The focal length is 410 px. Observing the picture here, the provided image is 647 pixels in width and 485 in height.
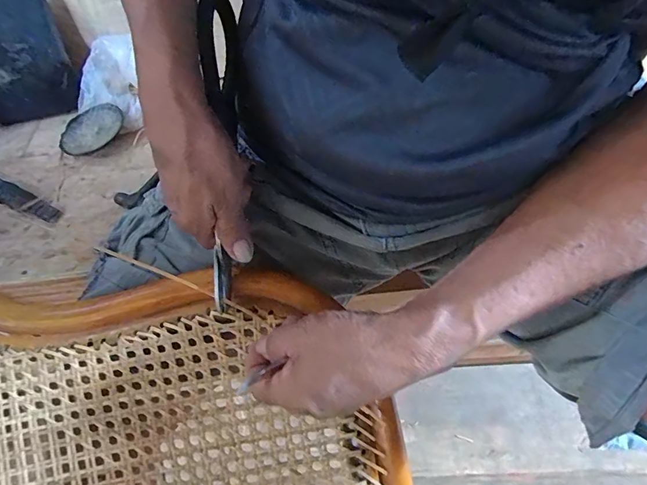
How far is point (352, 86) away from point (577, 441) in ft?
2.04

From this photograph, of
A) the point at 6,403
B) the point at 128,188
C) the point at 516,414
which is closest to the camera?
the point at 6,403

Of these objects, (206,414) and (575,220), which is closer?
(575,220)

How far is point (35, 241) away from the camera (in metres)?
0.46

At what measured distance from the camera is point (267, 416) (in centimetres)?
33.2

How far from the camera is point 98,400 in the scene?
0.32 metres

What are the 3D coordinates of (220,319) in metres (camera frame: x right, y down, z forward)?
(-0.085, 0.063, 0.333)

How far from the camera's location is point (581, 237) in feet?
0.79

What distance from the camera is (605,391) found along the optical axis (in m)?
0.28

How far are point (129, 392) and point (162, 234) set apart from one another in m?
0.14

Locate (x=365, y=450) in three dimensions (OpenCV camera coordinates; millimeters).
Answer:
(33, 170, 343)

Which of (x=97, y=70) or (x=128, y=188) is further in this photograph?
(x=97, y=70)

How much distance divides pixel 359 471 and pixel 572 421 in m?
0.44

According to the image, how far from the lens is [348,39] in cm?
22.2

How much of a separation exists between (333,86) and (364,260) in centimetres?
16.1

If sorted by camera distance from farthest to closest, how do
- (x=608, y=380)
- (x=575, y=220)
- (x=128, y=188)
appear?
(x=128, y=188)
(x=608, y=380)
(x=575, y=220)

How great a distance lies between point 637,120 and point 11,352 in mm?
464

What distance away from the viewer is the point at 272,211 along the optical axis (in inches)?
13.51

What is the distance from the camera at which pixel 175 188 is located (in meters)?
0.27

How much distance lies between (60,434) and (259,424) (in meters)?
0.16

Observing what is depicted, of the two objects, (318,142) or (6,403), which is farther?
(6,403)

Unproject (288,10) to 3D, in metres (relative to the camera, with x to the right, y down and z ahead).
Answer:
(-0.021, -0.133, 0.236)

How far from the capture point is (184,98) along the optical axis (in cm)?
24.8
